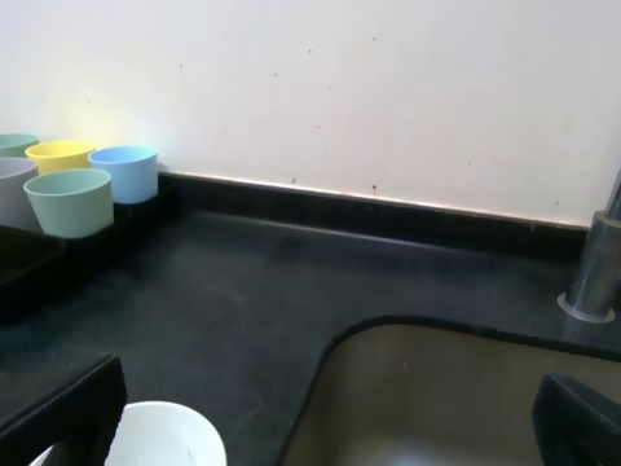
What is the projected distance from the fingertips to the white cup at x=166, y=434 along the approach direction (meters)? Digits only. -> 0.083
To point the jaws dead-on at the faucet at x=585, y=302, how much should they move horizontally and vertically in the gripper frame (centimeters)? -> 22.3 to the right; 15.2 down
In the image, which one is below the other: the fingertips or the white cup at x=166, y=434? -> the white cup at x=166, y=434
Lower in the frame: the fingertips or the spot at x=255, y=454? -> the spot at x=255, y=454
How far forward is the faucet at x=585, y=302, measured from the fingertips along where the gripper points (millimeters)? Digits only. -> 237
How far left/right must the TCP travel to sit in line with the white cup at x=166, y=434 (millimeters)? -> 92 to the left
